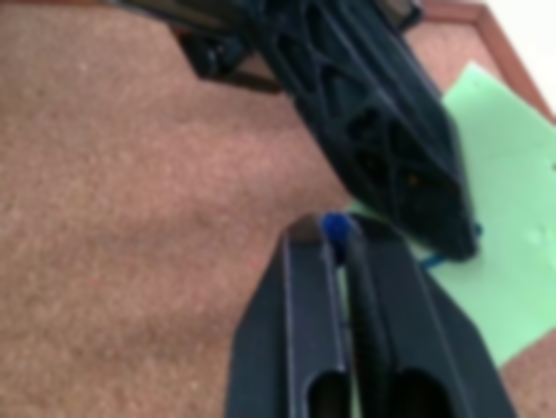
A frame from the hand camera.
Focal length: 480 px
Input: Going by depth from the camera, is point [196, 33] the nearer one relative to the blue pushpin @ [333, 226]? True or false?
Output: false
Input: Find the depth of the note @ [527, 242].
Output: 10.3 centimetres
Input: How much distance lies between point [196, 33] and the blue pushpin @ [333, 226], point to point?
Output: 5.9 centimetres
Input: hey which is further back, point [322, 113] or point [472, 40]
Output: point [472, 40]
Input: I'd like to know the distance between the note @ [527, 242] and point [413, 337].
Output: 5.5 centimetres
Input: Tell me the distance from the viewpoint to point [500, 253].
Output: 10.5 centimetres
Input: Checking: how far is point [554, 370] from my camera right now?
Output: 19.0 centimetres
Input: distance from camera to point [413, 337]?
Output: 6.3 centimetres
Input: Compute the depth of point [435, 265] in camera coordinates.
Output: 10.9 centimetres
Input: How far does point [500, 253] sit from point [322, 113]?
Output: 5.0 centimetres
